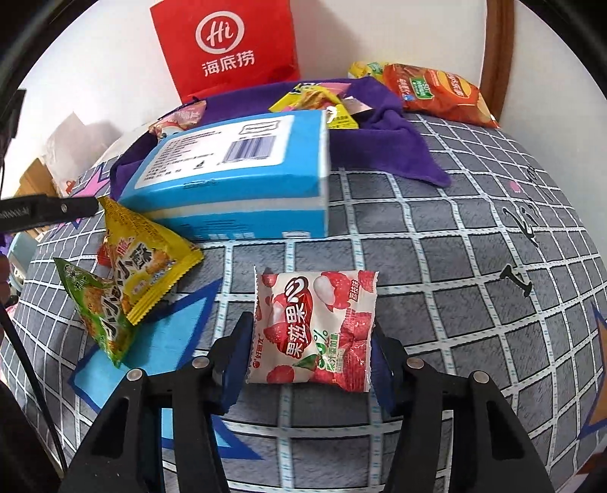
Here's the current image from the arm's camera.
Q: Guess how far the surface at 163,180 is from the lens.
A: Somewhere near 12.5 cm.
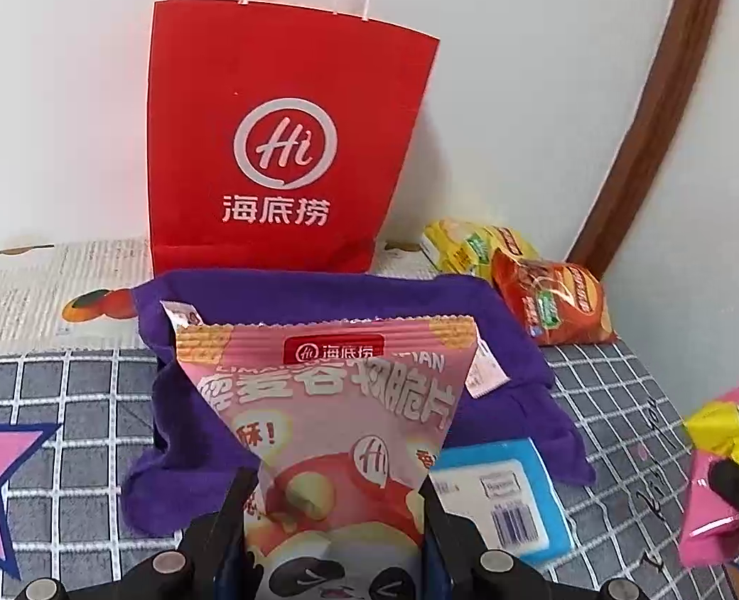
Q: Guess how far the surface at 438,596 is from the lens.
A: Somewhere near 7.0 cm.
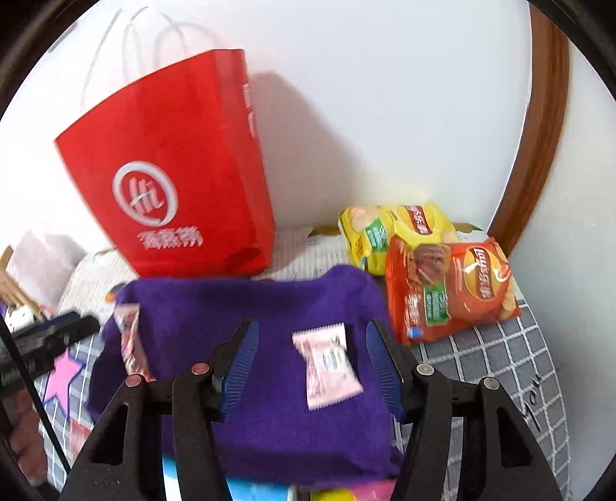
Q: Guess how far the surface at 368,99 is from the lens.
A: Somewhere near 24.8 cm.
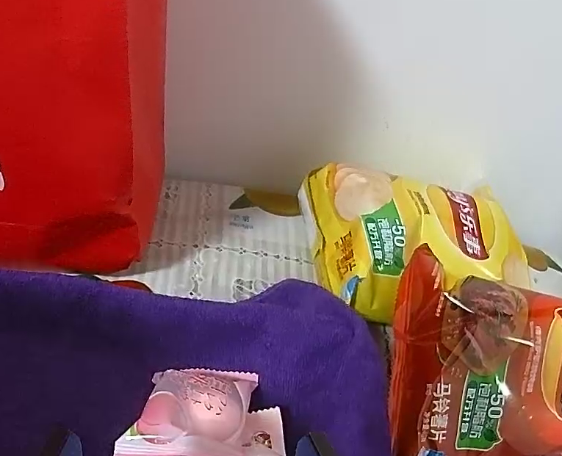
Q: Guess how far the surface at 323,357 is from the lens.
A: Somewhere near 21.4 cm.
